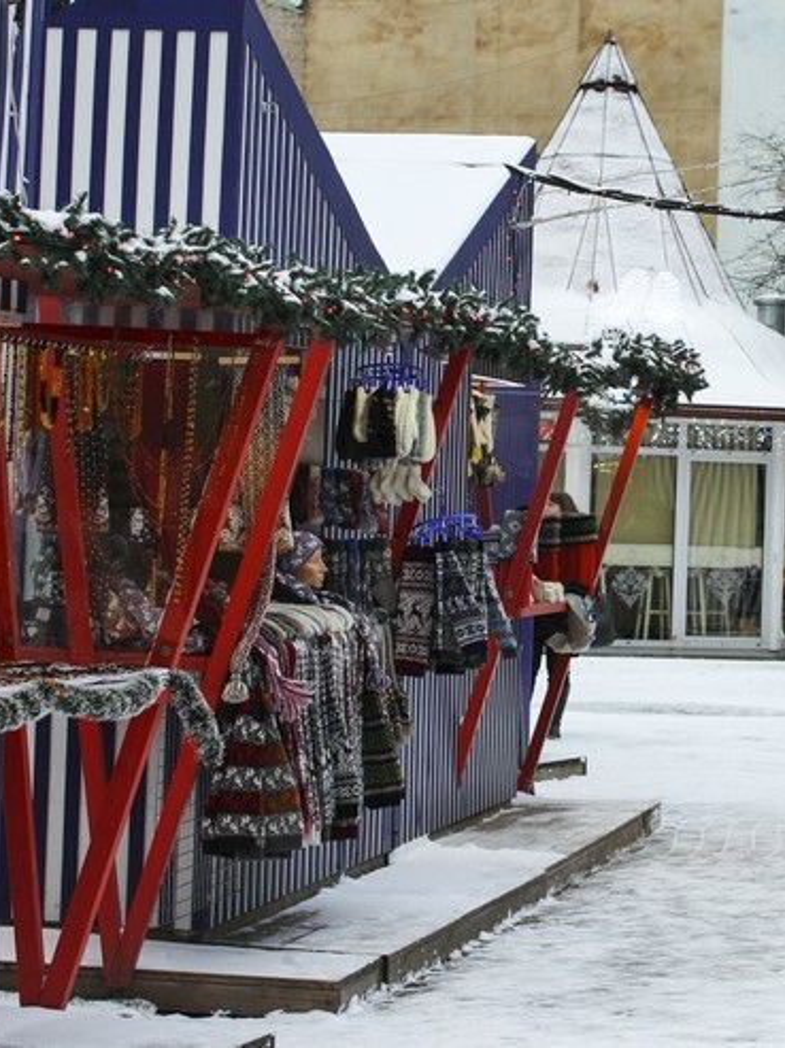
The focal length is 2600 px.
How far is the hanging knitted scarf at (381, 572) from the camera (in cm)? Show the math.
Opposite edges: (375, 536), (385, 617)
True size: about 32.4 cm
Apparent size = sqrt((385 - 375)^2 + (617 - 536)^2) = 82 px
Distance = focal length * true size / apparent size = 2600 * 32.4 / 82 = 1027.3 cm
